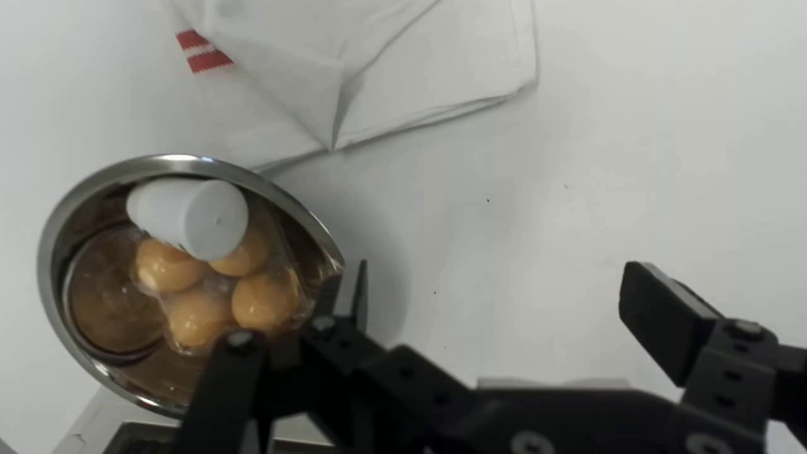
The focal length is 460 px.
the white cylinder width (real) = 40 mm
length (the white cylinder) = 64 mm
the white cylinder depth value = 261 mm
